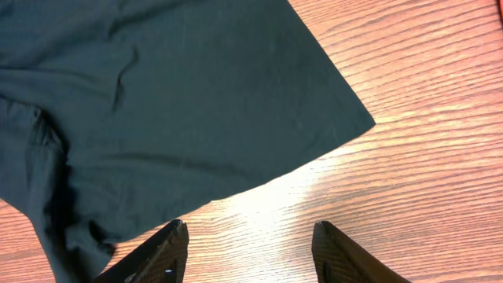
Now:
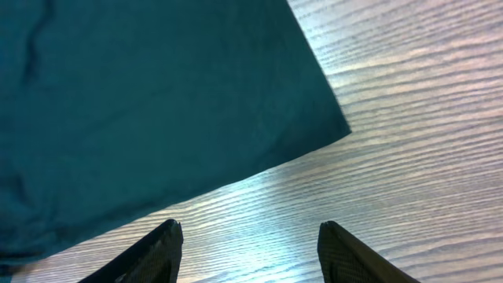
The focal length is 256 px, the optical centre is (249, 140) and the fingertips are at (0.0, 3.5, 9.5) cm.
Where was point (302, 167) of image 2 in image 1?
[316, 202]
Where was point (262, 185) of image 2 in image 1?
[283, 217]
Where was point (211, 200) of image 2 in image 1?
[238, 228]
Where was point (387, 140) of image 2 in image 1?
[387, 183]
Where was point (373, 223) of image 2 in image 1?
[379, 256]
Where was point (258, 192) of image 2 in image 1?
[279, 223]
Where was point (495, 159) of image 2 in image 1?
[481, 203]
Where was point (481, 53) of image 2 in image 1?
[457, 117]
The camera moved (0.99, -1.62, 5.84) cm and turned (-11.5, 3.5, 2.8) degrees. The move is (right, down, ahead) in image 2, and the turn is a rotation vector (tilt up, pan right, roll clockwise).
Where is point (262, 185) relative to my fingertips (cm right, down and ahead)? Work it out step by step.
Same point in image 1: (283, 217)
Lens distortion: small
Without the rotation = (283, 217) rotated by (11.5, -3.5, -2.8) degrees = (268, 162)
Shift in y = 162 - 185 = -23 px
Pixels from centre = 162 - 140 = 22 px
Depth = (focal length * move down - pixels from centre * move ahead) / shift = (256 * (-1.62) - 22 * 5.84) / (-23) = (-414.72 - 128.48) / (-23) = -543.2 / (-23) = 23.6 cm
Right of the camera = (x - centre x) * depth / focal length = (262 - 249) * 23.6 / 256 = 1.2 cm
Down from the camera = (y - centre y) * depth / focal length = (185 - 140) * 23.6 / 256 = 4.1 cm
From the fingertips = (right, down, depth) - fingertips = (1.2, 4.1, 23.6) - (0.0, 3.5, 9.5) = (1.2, 0.6, 14.1) cm
Between the fingers? no
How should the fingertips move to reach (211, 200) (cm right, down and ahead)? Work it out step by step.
Same point in image 1: (238, 228)
Lens distortion: small
Without the rotation = (238, 228) rotated by (11.5, -3.5, -2.8) degrees = (226, 175)
Shift in y = 175 - 200 = -25 px
Pixels from centre = 175 - 140 = 35 px
Depth = (focal length * move down - pixels from centre * move ahead) / shift = (256 * (-1.62) - 35 * 5.84) / (-25) = (-414.72 - 204.4) / (-25) = -619.12 / (-25) = 24.8 cm
Right of the camera = (x - centre x) * depth / focal length = (211 - 249) * 24.8 / 256 = -3.7 cm
Down from the camera = (y - centre y) * depth / focal length = (200 - 140) * 24.8 / 256 = 5.8 cm
From the fingertips = (right, down, depth) - fingertips = (-3.7, 5.8, 24.8) - (0.0, 3.5, 9.5) = (-3.7, 2.3, 15.3) cm
Between the fingers? no
